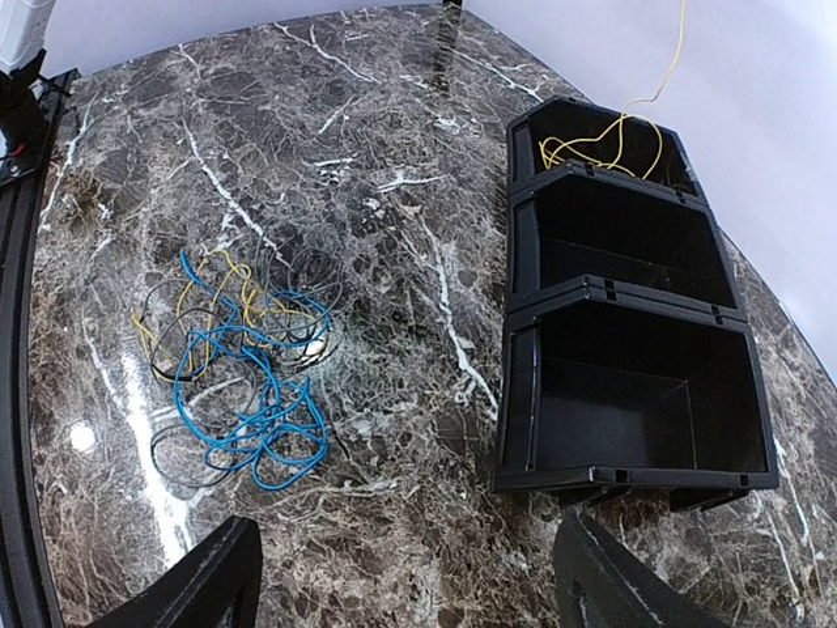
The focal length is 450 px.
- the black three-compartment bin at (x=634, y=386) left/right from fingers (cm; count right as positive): 17
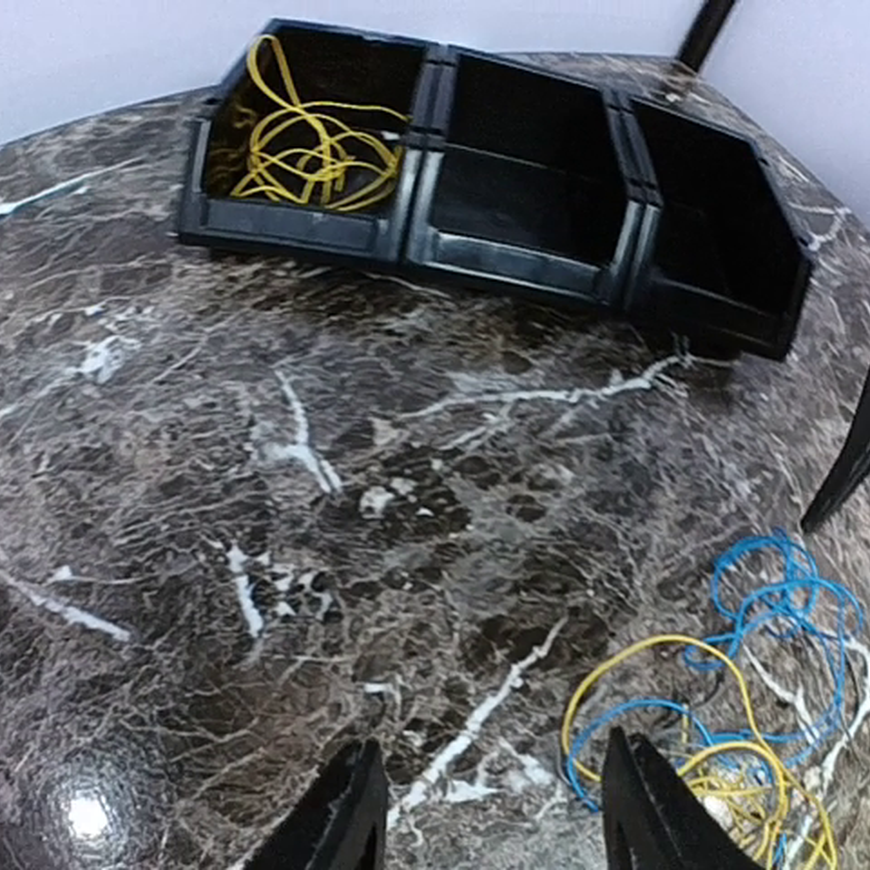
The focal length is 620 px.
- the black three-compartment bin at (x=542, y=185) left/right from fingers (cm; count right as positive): 4
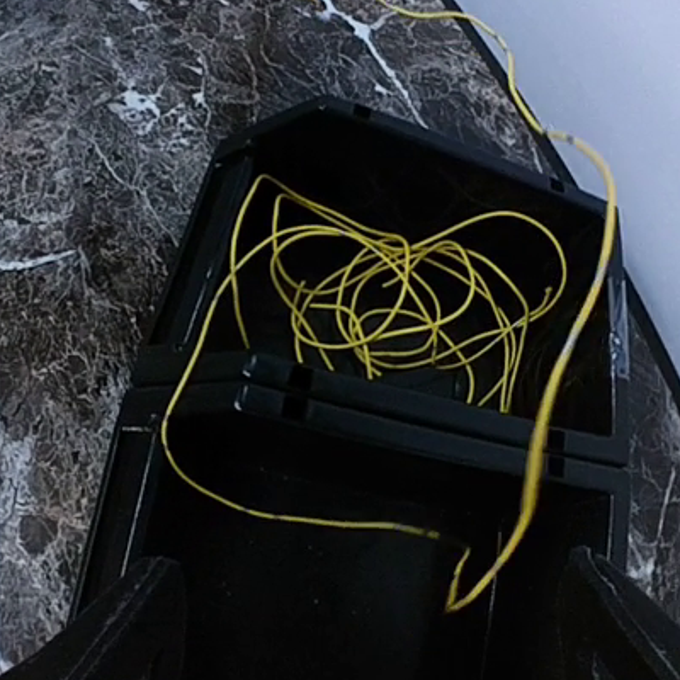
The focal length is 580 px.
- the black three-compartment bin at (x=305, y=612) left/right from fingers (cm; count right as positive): -3
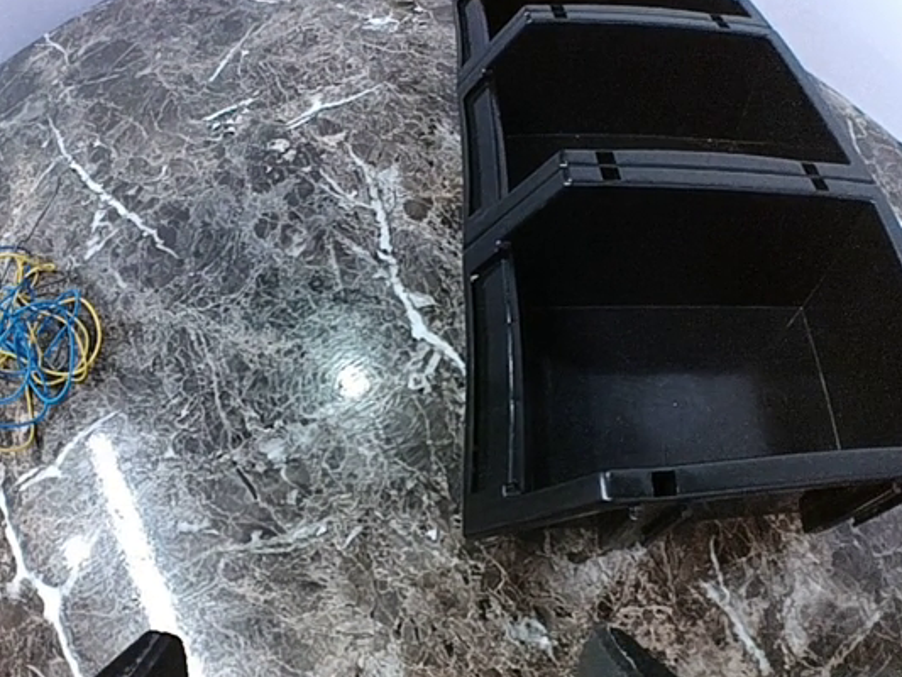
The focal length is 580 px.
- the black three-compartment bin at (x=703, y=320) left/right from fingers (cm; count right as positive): 15
